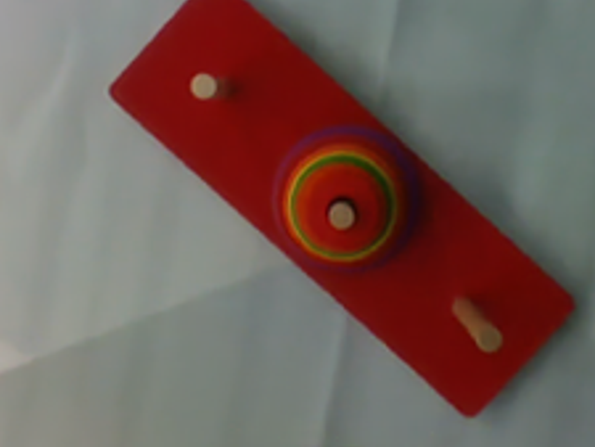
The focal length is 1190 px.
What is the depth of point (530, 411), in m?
0.444
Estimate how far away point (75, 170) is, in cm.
43.7
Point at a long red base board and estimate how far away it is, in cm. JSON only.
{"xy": [234, 130], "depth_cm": 42.7}
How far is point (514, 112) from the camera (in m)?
0.437
